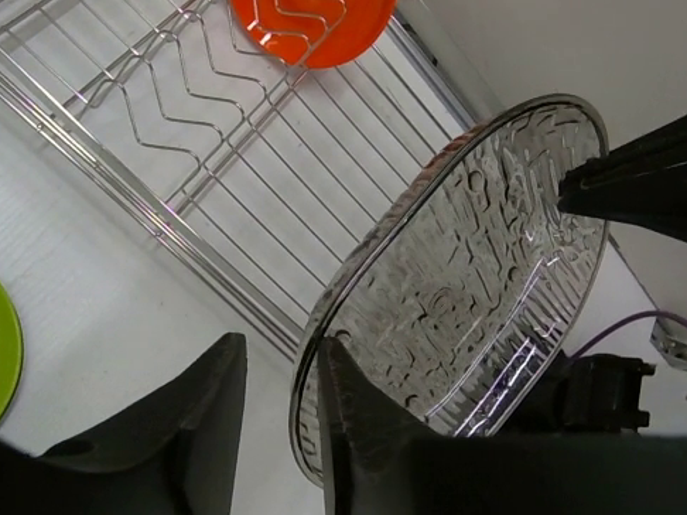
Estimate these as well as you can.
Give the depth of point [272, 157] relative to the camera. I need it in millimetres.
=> 504
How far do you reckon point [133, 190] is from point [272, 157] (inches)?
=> 5.4
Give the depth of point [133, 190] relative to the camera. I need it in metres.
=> 0.411
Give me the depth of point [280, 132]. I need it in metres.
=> 0.516
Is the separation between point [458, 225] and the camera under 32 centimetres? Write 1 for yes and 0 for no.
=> 1
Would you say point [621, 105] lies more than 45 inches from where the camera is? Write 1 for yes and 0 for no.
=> 0
